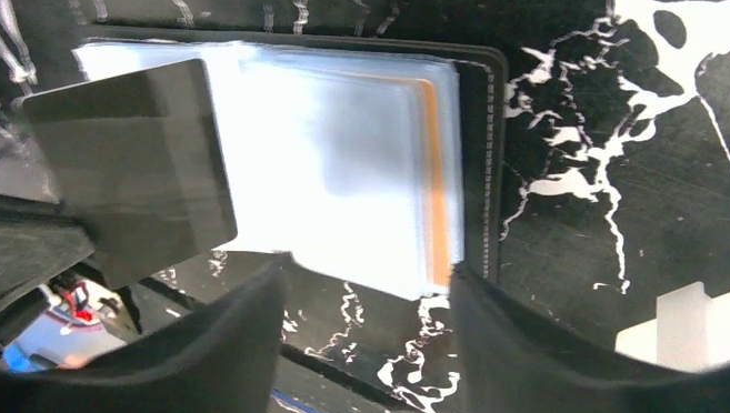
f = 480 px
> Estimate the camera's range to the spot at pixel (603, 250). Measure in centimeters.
14.9 cm
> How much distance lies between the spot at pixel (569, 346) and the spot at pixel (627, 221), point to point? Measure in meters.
0.073 m
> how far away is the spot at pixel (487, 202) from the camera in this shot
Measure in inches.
6.1 in
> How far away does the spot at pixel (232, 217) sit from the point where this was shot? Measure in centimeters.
20.0 cm
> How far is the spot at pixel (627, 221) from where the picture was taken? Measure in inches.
5.5 in
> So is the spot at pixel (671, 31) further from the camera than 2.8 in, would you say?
Yep
